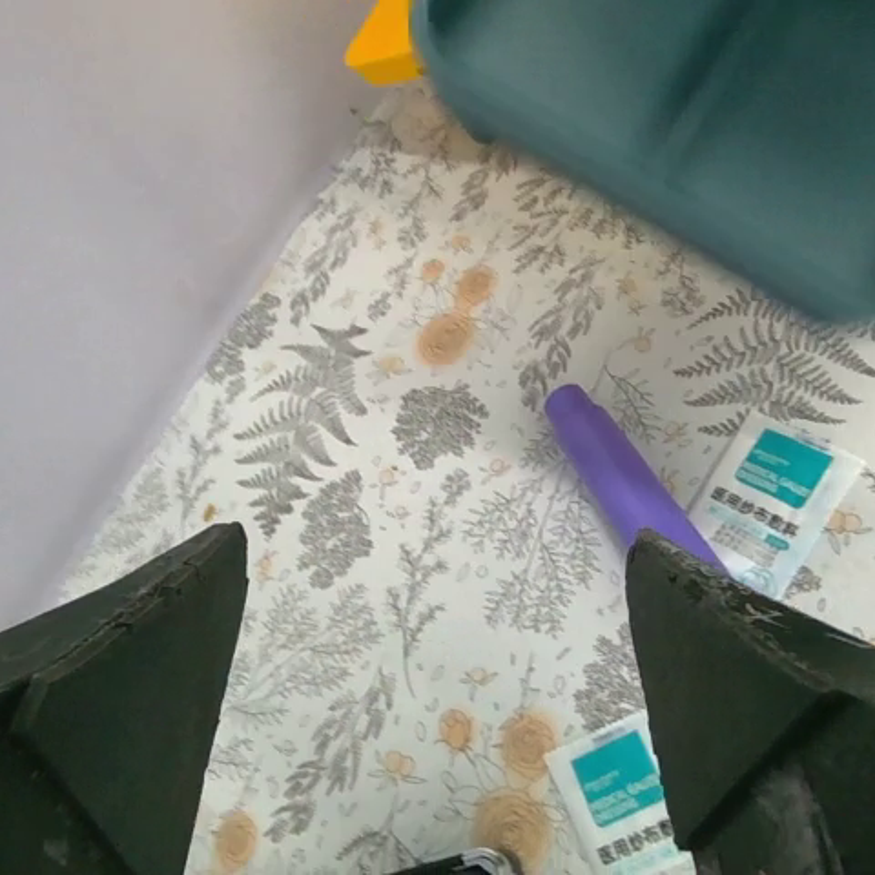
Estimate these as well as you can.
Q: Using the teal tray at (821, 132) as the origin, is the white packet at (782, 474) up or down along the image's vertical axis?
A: down
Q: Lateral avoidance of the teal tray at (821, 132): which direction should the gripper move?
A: left
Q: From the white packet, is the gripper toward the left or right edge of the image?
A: left
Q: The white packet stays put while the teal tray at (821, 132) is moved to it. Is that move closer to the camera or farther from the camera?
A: farther
